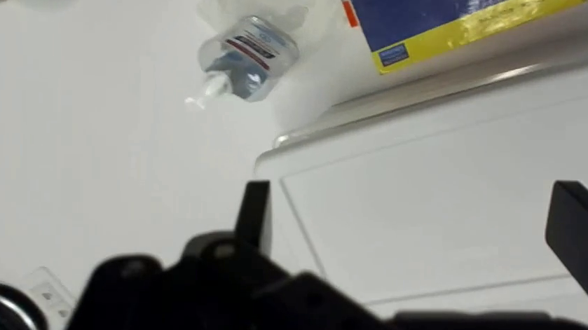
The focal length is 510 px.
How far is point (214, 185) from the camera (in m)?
0.648
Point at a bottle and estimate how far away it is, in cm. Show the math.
Position in the image: (249, 55)
Endpoints: (206, 41), (267, 95)
Span in pixels = √((267 − 206)² + (95 − 41)²) = 81 px
True span ≈ 7.5 cm
Depth = focal length × true span / span in pixels = 510 × 7.5 / 81 = 47.2 cm
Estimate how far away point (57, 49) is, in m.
0.618
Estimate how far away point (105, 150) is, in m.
0.669
